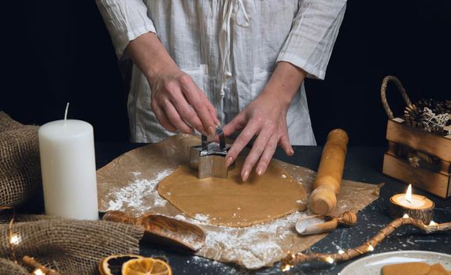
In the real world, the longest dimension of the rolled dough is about 0.8 ft.
